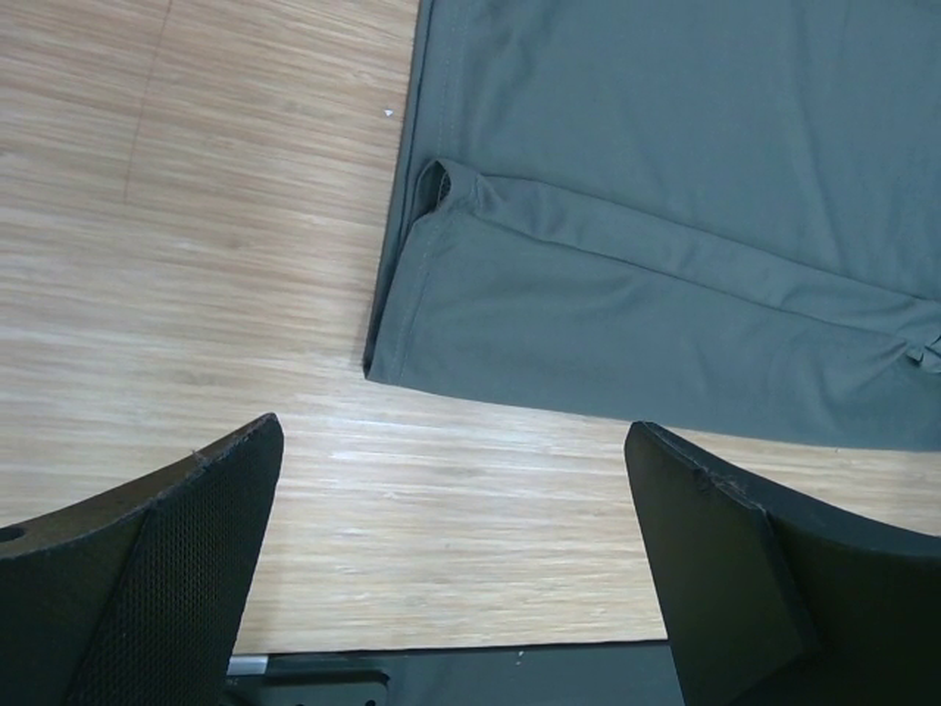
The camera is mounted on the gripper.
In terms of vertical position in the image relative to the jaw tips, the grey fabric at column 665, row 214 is further up.
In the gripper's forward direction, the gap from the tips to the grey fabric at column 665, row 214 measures 7.9 inches.
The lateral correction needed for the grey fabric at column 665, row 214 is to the right.
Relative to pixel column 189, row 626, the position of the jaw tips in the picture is higher.
